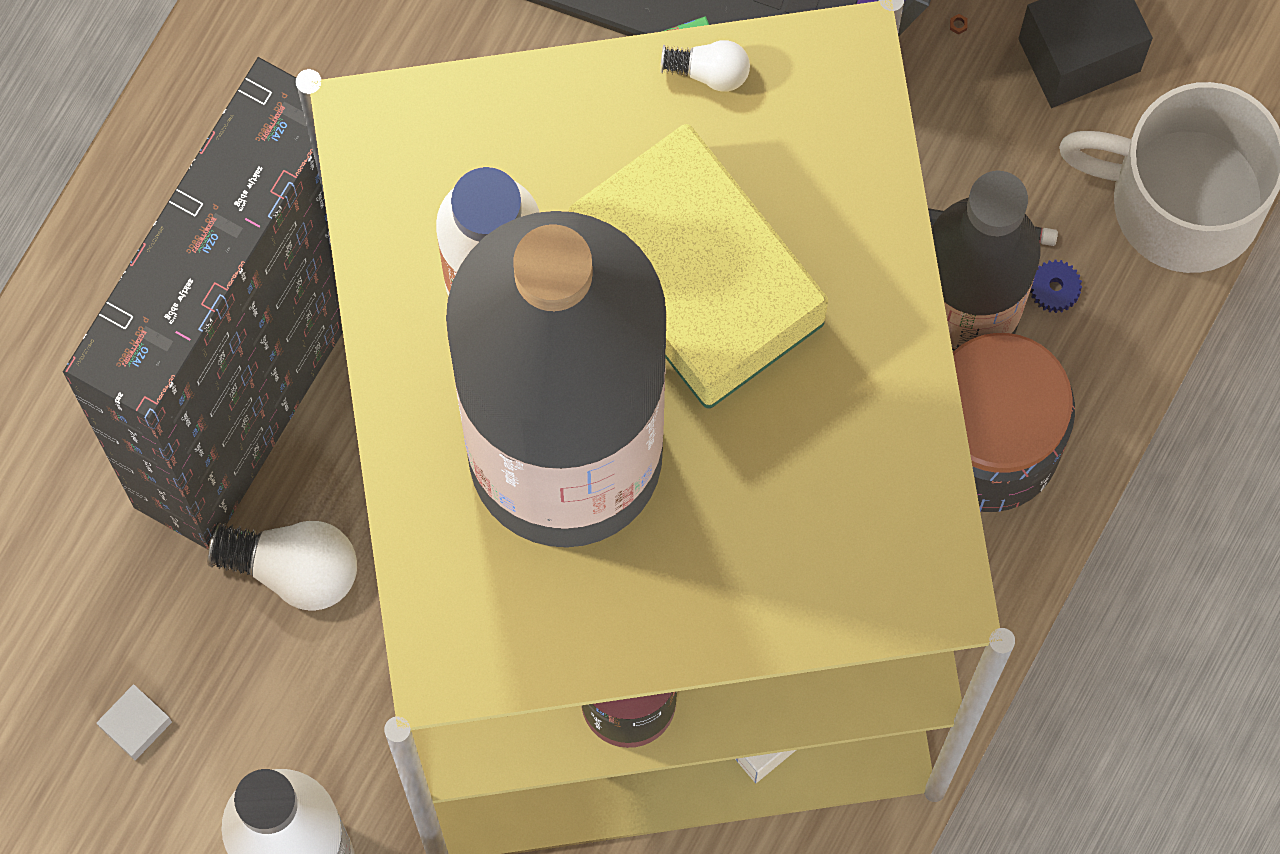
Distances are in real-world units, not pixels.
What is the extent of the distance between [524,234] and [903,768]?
2.378 feet

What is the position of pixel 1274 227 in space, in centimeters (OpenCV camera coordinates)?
(47.5, -14.9, 316.4)

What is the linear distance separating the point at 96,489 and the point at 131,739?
0.147 metres

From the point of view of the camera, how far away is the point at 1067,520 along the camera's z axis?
7.708ft

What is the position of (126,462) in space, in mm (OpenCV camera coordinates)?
(-269, 19, 2212)

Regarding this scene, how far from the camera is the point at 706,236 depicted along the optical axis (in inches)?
74.51

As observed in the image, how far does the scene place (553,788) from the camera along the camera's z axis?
230.6cm

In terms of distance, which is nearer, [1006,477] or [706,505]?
[706,505]

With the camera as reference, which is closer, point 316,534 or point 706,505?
point 706,505

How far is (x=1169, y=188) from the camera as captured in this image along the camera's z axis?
239.1 centimetres

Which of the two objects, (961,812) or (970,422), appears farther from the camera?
(961,812)

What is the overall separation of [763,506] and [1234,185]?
590mm

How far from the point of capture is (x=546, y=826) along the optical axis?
7.548 feet

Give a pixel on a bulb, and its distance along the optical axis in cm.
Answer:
(710, 64), 193.1 cm

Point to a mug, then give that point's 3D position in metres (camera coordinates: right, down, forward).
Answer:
(1190, 175), at (0.312, -0.143, 2.393)

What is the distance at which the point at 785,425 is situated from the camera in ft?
6.272

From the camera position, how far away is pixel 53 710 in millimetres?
2323

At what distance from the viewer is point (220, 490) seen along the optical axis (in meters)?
2.286

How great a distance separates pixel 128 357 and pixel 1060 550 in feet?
1.876
